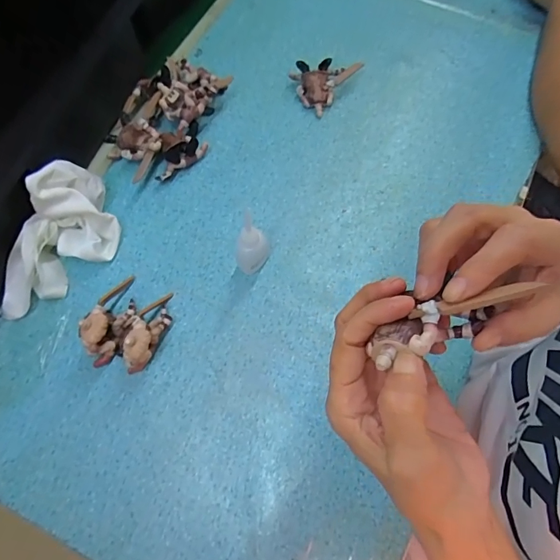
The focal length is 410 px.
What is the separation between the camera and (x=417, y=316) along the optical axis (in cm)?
19.2

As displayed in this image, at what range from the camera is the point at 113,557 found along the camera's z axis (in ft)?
1.081

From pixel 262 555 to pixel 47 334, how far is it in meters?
0.266

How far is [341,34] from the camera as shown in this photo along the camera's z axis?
508mm

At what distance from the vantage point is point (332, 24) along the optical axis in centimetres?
51.6

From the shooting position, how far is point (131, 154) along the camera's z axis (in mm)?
426

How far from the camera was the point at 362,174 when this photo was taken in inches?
17.37

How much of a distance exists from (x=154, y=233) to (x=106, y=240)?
4.5cm

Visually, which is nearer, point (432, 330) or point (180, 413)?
point (432, 330)

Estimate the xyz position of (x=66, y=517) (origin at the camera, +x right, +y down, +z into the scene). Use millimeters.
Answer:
(-171, 190, 338)

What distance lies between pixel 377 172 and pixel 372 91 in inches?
4.45

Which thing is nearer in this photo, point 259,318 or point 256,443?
point 256,443

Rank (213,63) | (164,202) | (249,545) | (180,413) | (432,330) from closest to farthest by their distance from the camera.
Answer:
(432,330) < (249,545) < (180,413) < (164,202) < (213,63)

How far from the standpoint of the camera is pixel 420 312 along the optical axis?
0.627ft

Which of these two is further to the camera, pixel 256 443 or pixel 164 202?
pixel 164 202

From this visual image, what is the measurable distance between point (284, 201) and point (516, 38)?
372 mm

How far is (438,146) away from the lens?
0.455 m

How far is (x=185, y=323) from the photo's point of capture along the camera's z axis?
388 mm

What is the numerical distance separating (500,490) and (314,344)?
0.177 metres

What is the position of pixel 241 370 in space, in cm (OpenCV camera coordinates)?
(-3.5, 8.2, 37.4)

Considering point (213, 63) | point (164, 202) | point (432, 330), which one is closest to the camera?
point (432, 330)

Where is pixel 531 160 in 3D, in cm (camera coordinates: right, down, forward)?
(27.9, -13.3, 44.6)

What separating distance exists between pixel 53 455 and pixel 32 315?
0.127 meters
